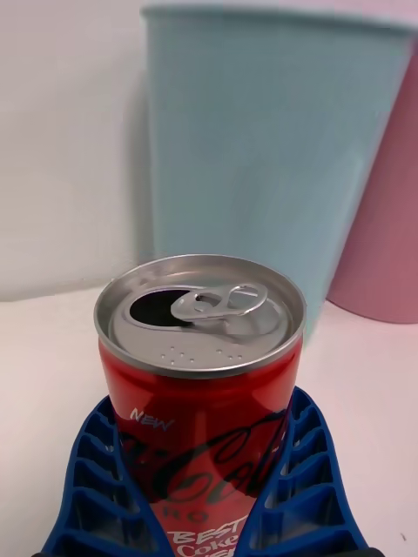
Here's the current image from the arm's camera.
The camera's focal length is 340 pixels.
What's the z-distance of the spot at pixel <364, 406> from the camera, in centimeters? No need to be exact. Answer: 25 cm
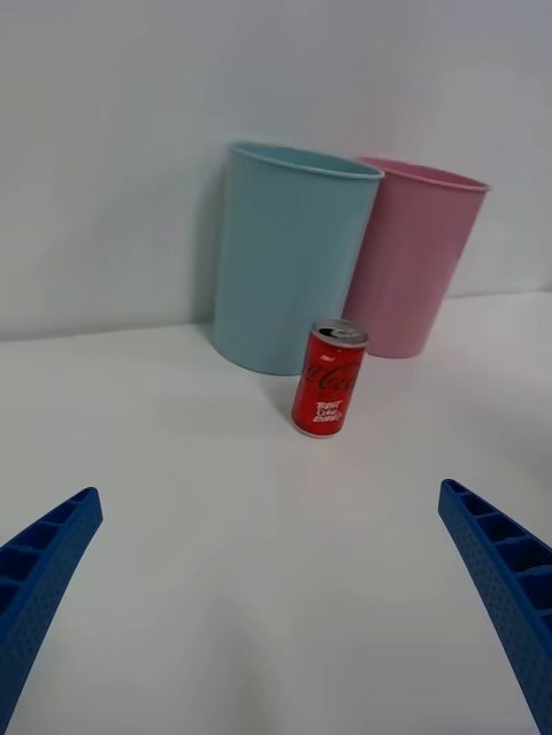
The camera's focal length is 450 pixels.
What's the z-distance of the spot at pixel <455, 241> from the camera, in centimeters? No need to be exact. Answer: 53 cm
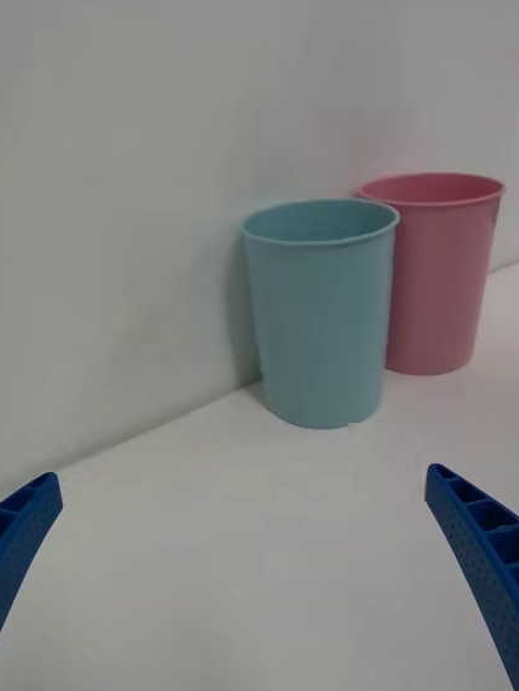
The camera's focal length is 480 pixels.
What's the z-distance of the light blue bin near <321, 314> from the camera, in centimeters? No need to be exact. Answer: 48 cm
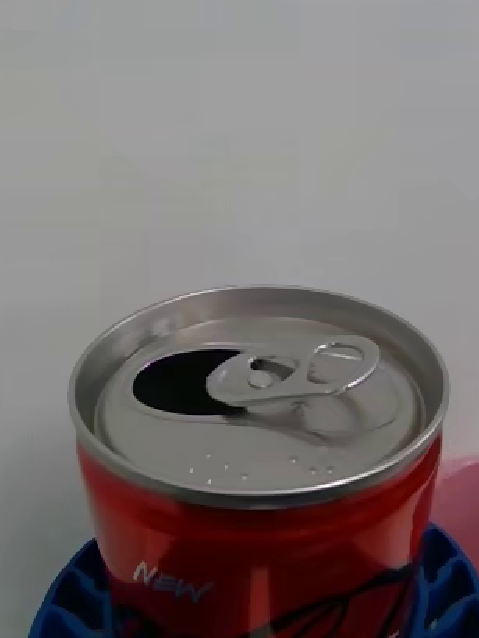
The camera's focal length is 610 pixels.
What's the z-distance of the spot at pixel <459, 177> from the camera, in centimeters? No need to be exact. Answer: 25 cm
